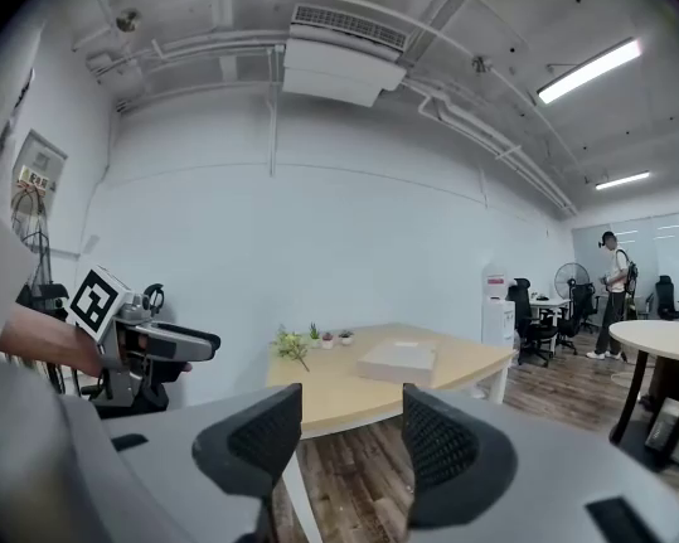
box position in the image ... (397, 359)
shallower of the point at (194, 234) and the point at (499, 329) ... The point at (194, 234)
